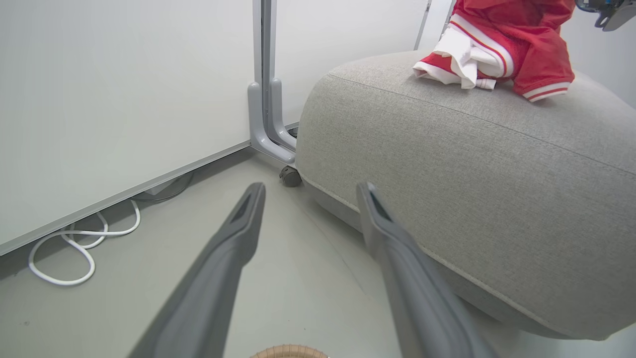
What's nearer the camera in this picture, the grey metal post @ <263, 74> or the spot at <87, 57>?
spot at <87, 57>
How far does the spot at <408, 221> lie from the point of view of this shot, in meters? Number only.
0.39
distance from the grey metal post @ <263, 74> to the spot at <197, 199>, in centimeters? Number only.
37
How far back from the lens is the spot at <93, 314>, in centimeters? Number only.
37
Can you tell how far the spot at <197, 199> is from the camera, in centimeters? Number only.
60
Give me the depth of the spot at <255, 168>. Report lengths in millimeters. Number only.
726
